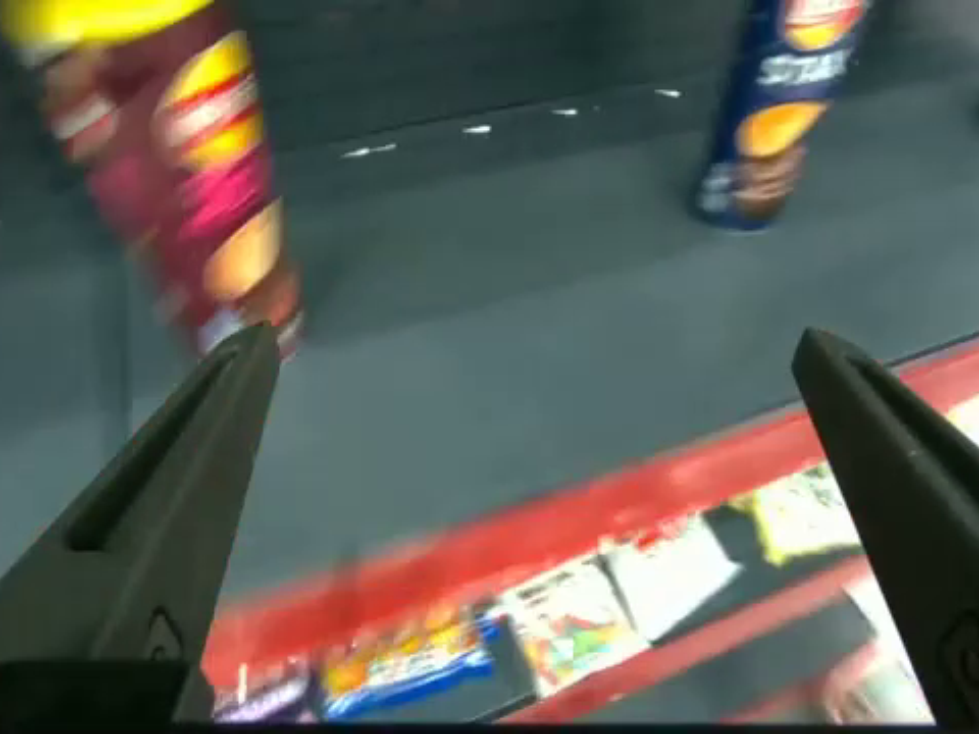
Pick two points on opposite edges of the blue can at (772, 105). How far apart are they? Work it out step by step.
Physical span ≈ 6.1 cm
Edge pixels: (724, 87), (815, 121)
Span in the image = √((815 − 724)² + (121 − 87)²) = 97 px
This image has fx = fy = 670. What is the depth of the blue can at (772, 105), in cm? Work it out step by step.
Distance = focal length × physical span ÷ span in the image = 670 × 6.1 ÷ 97 = 42.1 cm
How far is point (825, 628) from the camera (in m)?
1.077
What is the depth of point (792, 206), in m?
0.503
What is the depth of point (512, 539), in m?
0.339
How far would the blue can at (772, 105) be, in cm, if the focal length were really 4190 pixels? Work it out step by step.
Distance = focal length × physical span ÷ span in the image = 4190 × 6.1 ÷ 97 = 263.5 cm
